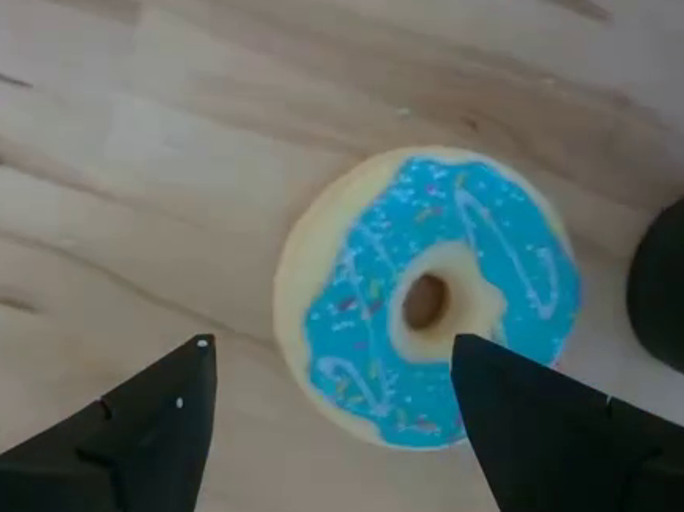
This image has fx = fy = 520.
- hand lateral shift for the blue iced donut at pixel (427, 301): right: 3 cm
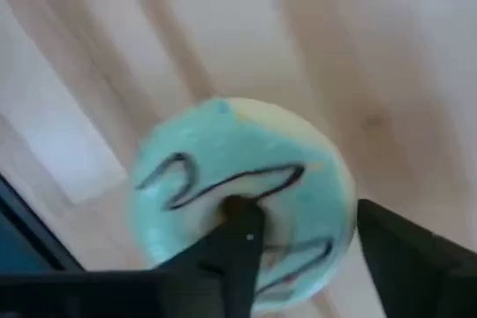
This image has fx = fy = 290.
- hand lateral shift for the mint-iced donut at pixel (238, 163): left: 2 cm
